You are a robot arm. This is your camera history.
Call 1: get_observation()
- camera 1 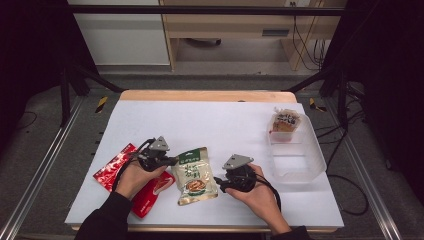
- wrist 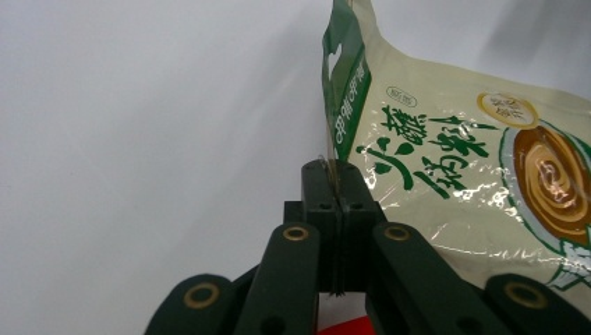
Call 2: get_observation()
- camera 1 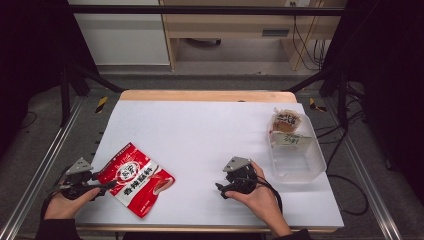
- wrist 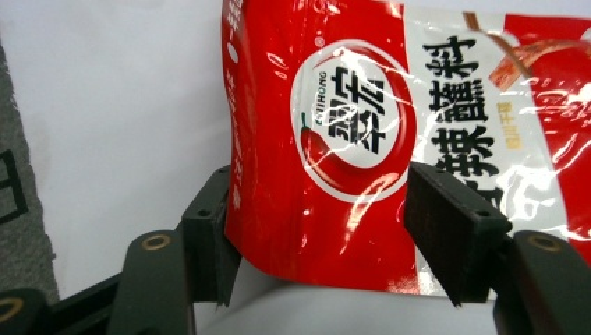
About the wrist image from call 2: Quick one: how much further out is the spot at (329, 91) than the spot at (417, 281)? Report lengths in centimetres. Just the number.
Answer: 3.1
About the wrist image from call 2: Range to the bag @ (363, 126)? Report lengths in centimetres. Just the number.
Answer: 14.4
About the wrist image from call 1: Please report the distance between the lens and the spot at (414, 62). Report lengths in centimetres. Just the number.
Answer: 17.3
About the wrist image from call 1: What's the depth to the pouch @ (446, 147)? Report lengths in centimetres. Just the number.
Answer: 14.1
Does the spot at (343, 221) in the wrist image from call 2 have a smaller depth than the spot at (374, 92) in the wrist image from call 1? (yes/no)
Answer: Yes.
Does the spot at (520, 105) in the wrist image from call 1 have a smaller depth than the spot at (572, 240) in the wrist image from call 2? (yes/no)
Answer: No.
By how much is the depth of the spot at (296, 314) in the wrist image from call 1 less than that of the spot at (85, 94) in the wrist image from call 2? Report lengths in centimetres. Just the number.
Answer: 10.0
